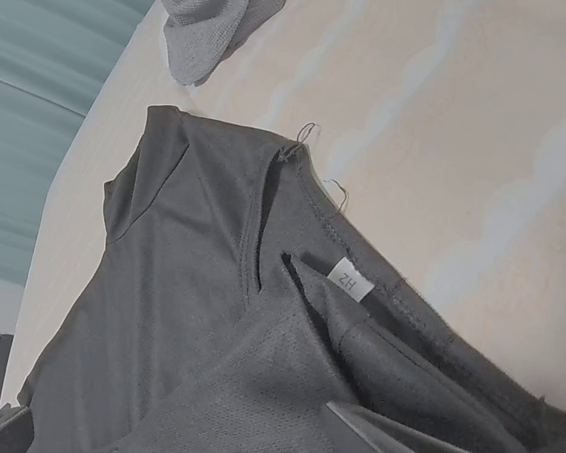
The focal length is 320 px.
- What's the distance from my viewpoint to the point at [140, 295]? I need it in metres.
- It's roughly 0.232 metres from the lens.
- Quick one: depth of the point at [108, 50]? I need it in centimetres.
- Its depth is about 122.6 centimetres.
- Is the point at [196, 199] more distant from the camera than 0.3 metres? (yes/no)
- no
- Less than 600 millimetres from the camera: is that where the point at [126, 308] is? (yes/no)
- yes
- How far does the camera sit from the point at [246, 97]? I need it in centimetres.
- Estimated at 24.4 centimetres.
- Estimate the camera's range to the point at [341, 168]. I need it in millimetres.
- Around 161 millimetres.
